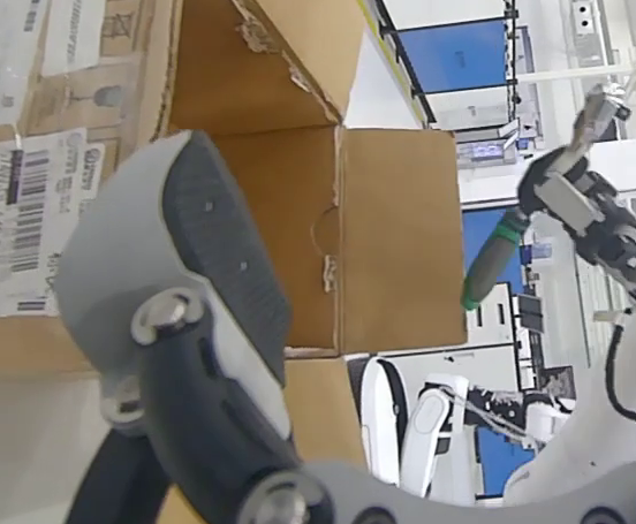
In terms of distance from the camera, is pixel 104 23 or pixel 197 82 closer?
pixel 104 23

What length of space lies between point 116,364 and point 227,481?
2.7 cm

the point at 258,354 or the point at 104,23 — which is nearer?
the point at 258,354

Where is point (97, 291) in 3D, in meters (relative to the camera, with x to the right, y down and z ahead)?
(-0.032, 0.004, 0.096)

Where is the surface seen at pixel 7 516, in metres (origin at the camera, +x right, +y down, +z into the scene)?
(-0.180, 0.148, 0.418)

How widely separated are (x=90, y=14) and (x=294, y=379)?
0.260m

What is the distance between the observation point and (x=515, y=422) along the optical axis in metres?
2.409

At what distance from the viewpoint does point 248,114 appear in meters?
0.561

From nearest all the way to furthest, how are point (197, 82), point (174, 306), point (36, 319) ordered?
point (174, 306), point (36, 319), point (197, 82)

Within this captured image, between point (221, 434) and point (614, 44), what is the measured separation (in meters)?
6.963

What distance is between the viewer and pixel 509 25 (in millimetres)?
3811

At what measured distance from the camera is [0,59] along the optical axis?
30.8 centimetres

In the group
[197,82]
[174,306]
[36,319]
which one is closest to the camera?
[174,306]

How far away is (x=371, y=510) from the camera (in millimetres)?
69

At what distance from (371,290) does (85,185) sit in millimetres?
317

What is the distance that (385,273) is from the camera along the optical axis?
1.809ft

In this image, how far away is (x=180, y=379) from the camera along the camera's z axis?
0.085 m

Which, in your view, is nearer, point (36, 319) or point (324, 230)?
point (36, 319)

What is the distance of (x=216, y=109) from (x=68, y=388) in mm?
257

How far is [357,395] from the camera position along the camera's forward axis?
2316 mm

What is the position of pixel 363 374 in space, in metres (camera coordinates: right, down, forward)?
(0.186, 0.450, 2.369)

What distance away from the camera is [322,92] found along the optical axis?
0.522 meters

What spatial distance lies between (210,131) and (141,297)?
542 millimetres
